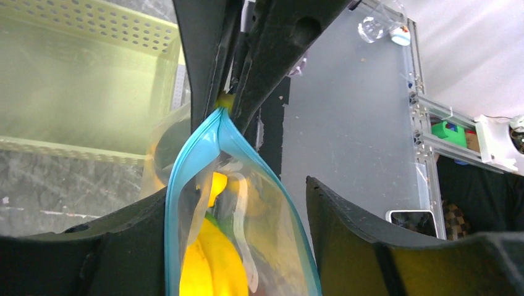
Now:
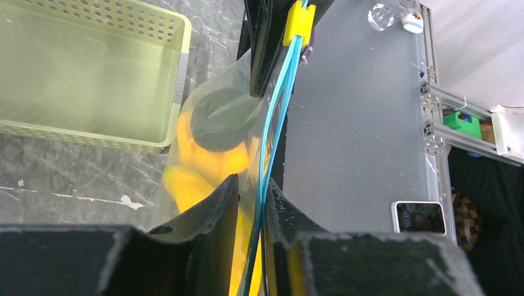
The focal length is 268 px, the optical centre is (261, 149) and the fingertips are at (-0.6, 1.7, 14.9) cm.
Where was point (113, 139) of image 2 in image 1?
[103, 152]
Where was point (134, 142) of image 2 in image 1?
[126, 155]
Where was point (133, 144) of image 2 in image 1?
[126, 158]
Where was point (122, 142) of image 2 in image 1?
[114, 156]
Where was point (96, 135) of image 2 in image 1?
[86, 149]
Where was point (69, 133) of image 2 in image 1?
[57, 147]
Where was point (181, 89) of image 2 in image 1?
[179, 100]
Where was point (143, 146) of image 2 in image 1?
[136, 159]
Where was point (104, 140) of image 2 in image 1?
[96, 154]
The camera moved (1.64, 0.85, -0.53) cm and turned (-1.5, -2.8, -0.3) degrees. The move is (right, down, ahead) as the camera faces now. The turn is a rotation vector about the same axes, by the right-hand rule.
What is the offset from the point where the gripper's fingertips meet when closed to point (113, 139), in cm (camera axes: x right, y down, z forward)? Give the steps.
In image 1: (103, 152)
Lens distortion: small
Without the rotation = (103, 152) rotated by (1.5, 2.8, 0.3) degrees = (120, 144)
Shift in x = 120 - 113 = 7 px, too small to triangulate
Estimated depth: about 32.3 cm
Right of the camera: about -18.0 cm
Down from the camera: about -1.3 cm
Offset = (right, down, depth) - fingertips = (-18.0, -1.3, 32.3) - (-0.6, 1.7, 14.9) = (-17.4, -3.0, 17.4) cm
Between the fingers? no
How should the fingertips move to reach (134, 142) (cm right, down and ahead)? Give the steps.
In image 1: (126, 155)
Lens distortion: small
Without the rotation = (126, 155) rotated by (1.5, 2.8, 0.3) degrees = (142, 147)
Shift in x = 142 - 134 = 8 px, too small to triangulate
Estimated depth: about 33.1 cm
Right of the camera = (x - centre x) * depth / focal length = (134 - 261) * 33.1 / 268 = -15.7 cm
Down from the camera = (y - centre y) * depth / focal length = (142 - 149) * 33.1 / 268 = -0.9 cm
Offset = (right, down, depth) - fingertips = (-15.7, -0.9, 33.1) - (-0.6, 1.7, 14.9) = (-15.1, -2.6, 18.2) cm
Between the fingers? no
